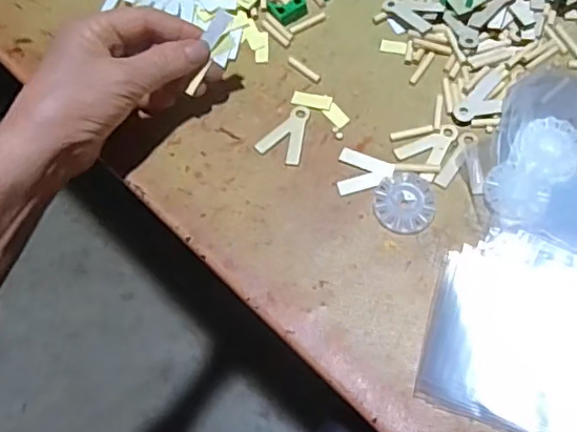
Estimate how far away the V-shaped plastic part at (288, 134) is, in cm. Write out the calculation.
Edges: (301, 106), (288, 166)
Real size ≈ 4.1 cm
Size in the image = √((301 − 288)² + (166 − 106)²) = 61 px
Focal length ≈ 590 px
Distance from the camera = focal length × real size / size in the image = 590 × 4.1 / 61 = 39.7 cm
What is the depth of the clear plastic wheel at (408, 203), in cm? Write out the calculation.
Edges: (404, 171), (404, 235)
Real size ≈ 4.0 cm
Size in the image = 235 − 171 = 64 px
Distance from the camera = focal length × real size / size in the image = 590 × 4.0 / 64 = 36.9 cm
